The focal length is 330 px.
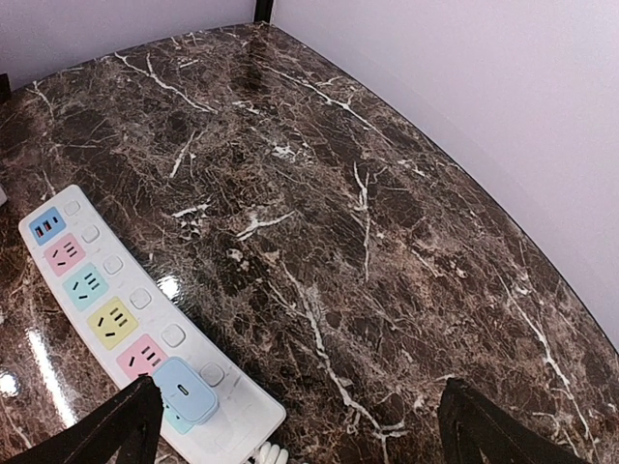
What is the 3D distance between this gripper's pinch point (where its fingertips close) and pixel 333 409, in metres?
0.186

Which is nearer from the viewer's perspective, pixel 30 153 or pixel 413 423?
pixel 413 423

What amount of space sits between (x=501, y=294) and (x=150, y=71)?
61.6cm

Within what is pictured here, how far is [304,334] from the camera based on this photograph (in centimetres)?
28.4

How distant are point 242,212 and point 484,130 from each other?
0.384m

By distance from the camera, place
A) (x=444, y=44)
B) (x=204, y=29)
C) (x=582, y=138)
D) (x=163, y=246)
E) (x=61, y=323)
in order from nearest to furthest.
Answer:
(x=61, y=323), (x=163, y=246), (x=582, y=138), (x=444, y=44), (x=204, y=29)

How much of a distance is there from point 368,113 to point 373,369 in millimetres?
388

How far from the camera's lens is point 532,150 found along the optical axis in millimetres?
393

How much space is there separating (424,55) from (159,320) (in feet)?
1.719

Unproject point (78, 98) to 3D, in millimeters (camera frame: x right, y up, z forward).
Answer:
(-342, 208, 404)

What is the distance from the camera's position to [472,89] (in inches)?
16.80

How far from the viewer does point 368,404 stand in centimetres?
25.8

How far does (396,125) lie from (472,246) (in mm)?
231

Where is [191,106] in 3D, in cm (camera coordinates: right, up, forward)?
(-15.3, 17.8, 42.9)

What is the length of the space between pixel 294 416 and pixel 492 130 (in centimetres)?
46.8

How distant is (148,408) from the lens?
84mm

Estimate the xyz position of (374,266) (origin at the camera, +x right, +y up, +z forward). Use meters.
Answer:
(0.078, -0.035, 0.340)

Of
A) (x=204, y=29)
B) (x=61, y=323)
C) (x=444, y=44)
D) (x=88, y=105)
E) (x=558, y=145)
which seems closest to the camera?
(x=61, y=323)

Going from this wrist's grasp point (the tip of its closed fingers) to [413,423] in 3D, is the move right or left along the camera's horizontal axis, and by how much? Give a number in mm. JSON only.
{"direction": "right", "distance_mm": 101}

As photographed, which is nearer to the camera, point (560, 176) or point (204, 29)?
point (560, 176)

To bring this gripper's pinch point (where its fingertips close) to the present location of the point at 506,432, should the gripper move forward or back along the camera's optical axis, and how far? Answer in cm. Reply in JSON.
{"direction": "back", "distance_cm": 3.6}

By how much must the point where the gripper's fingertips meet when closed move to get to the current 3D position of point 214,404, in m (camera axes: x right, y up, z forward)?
(-0.051, -0.050, 0.080)

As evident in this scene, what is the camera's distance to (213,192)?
1.153ft

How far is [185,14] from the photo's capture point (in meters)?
0.576

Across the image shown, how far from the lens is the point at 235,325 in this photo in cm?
27.7

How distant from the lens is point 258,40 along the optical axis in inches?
23.26

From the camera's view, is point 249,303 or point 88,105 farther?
point 88,105
